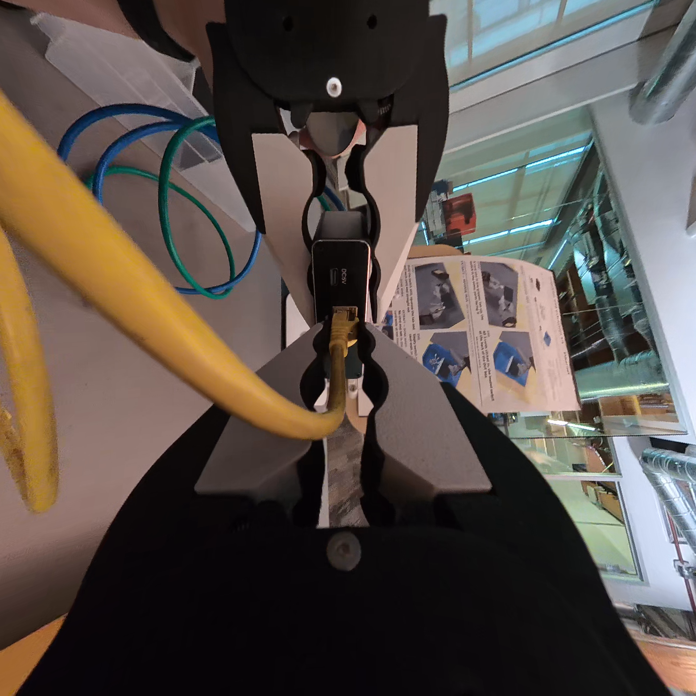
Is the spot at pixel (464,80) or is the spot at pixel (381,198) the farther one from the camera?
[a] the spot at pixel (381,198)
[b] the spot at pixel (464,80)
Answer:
[b]
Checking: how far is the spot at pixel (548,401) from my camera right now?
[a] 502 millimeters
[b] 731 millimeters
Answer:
[a]
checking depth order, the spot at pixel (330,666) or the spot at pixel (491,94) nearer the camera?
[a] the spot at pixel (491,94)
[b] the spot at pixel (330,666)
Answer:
[b]
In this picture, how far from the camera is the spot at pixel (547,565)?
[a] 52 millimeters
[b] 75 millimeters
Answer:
[a]
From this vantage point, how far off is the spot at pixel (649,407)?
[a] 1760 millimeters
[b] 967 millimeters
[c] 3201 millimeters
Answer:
[c]
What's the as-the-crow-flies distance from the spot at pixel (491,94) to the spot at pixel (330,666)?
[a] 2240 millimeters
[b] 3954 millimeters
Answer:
[b]
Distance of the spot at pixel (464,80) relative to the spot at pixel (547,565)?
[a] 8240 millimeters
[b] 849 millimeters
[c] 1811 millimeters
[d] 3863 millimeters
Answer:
[d]
